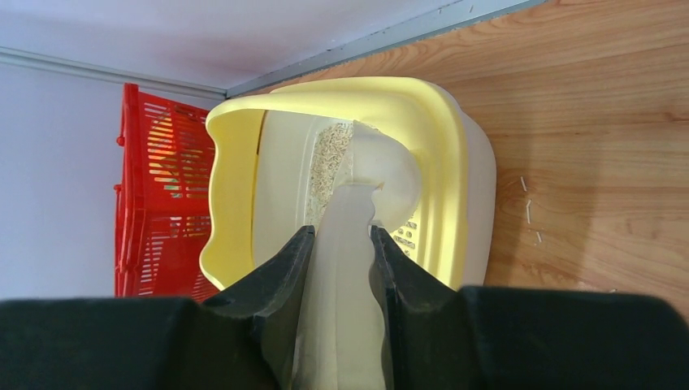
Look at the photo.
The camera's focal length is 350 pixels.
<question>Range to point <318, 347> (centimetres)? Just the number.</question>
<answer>9.8</answer>
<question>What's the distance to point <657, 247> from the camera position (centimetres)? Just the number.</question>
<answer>20.3</answer>
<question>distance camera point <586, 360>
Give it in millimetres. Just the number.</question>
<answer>30</answer>
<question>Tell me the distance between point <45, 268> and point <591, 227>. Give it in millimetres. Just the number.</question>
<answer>1090</answer>
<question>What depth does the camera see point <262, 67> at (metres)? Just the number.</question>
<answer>0.692</answer>
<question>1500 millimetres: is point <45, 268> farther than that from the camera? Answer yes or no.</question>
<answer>No</answer>
